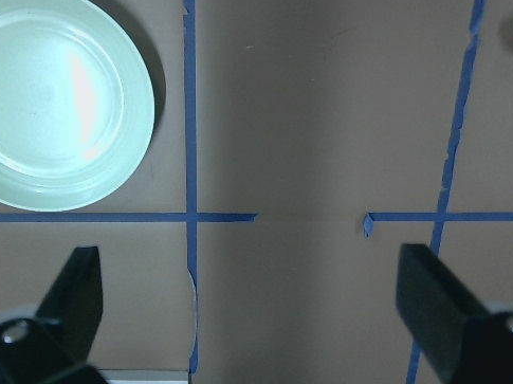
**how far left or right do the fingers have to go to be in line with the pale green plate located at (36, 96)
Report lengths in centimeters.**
left: 17.0 cm

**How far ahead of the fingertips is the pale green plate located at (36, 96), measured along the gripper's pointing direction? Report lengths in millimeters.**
275 mm

